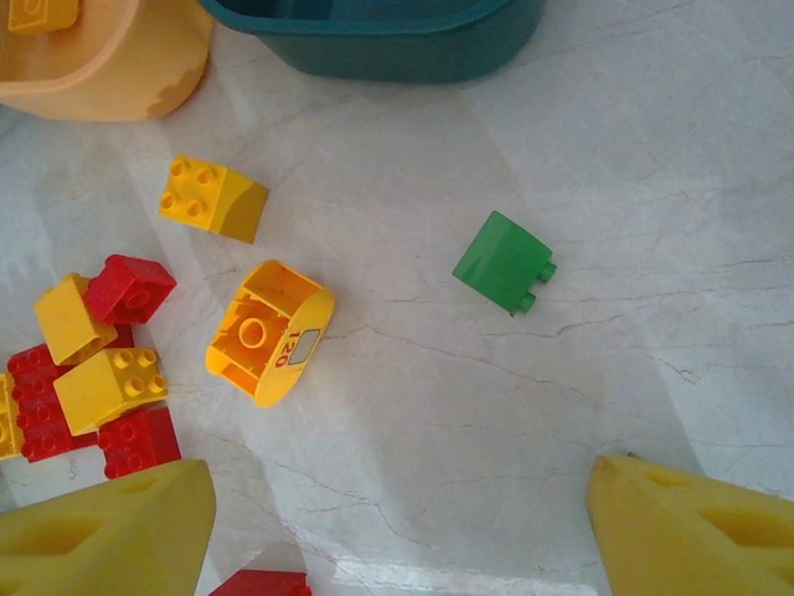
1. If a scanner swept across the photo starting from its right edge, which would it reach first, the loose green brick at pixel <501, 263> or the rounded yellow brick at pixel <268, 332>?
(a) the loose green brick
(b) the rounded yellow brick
a
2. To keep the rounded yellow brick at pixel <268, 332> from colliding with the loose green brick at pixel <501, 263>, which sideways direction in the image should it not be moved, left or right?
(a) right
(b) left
a
